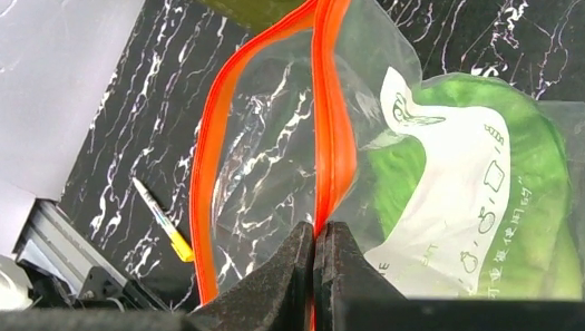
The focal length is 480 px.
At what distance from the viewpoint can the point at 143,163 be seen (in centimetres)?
66.0

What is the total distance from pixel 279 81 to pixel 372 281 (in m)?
0.11

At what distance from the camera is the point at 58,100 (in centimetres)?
76.7

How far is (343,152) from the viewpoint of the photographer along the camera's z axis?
0.13m

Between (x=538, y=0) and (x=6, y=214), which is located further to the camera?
(x=6, y=214)

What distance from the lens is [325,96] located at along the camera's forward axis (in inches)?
5.49

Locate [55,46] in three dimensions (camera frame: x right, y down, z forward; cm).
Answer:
(-34.1, -17.3, 73.9)

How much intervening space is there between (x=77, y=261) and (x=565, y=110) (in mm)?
642

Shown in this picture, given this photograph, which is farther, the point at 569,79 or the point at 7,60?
the point at 7,60

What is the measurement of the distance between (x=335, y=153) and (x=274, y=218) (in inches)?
2.47

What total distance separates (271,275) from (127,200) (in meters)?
0.60

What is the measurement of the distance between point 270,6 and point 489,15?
0.682 feet

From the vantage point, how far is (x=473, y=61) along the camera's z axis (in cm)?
40.2

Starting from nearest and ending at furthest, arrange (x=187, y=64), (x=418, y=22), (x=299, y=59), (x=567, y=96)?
(x=299, y=59) → (x=567, y=96) → (x=418, y=22) → (x=187, y=64)

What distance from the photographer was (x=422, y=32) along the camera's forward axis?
44.1cm

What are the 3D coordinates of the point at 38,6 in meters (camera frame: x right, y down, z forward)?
(-0.349, -0.220, 0.708)

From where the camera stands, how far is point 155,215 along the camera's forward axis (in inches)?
23.78

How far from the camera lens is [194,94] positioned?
63.1 cm

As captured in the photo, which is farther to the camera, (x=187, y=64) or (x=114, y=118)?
(x=114, y=118)

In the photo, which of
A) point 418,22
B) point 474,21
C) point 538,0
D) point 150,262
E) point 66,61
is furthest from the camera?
point 66,61

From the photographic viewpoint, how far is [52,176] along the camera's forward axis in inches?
31.17

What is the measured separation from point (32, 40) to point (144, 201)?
0.29m

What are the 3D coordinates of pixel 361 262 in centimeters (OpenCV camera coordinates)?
(1.5, 2.1, 10.6)
